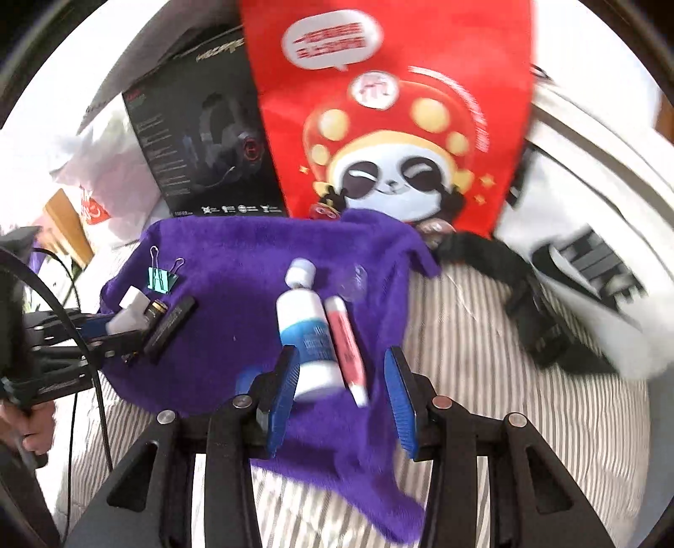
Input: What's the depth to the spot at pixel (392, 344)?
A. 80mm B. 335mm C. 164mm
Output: C. 164mm
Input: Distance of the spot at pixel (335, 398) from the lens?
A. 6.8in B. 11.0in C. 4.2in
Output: A. 6.8in
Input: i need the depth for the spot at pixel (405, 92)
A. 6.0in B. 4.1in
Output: A. 6.0in
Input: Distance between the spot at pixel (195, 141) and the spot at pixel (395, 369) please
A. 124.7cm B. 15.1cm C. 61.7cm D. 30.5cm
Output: D. 30.5cm
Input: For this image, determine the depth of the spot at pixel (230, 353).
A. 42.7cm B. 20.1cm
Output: B. 20.1cm
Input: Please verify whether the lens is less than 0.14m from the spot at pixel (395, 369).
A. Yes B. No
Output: A. Yes
